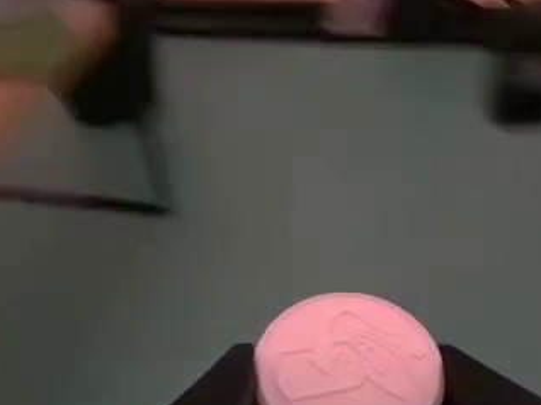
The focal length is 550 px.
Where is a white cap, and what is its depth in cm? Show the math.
Pixel: (347, 354)
Edge pixels: (260, 402), (443, 390)
Apparent size = √((443 - 260)² + (402 - 390)²) = 183 px
Real size ≈ 2.9 cm
Depth = focal length · real size / apparent size = 550 · 2.9 / 183 = 8.7 cm
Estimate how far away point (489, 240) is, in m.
0.351
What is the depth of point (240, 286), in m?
0.340
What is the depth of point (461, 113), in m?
0.438
